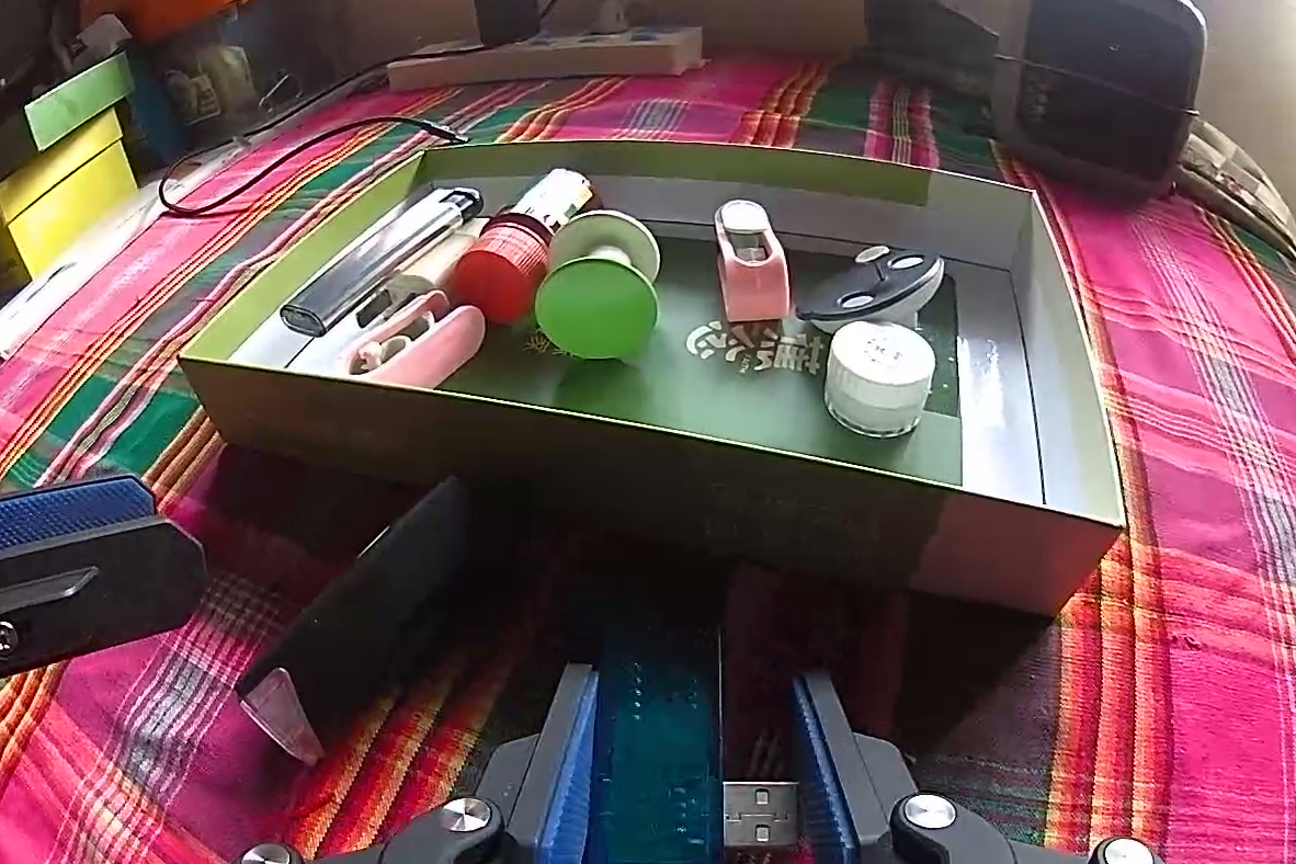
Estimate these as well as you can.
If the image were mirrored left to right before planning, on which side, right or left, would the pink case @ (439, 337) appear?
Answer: right
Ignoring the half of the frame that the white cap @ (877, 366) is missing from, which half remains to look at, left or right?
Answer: right
